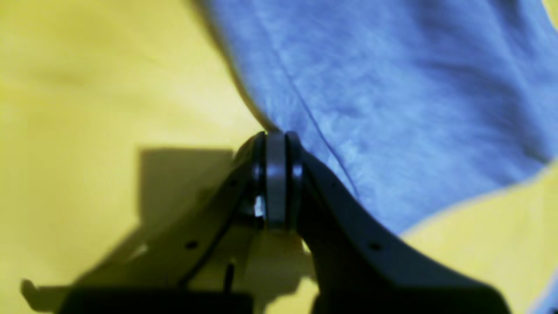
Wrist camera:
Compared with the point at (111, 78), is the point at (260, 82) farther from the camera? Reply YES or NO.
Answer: YES
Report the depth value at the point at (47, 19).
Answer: Estimated at 86 millimeters.
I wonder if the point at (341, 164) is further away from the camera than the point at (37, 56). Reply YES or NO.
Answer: YES
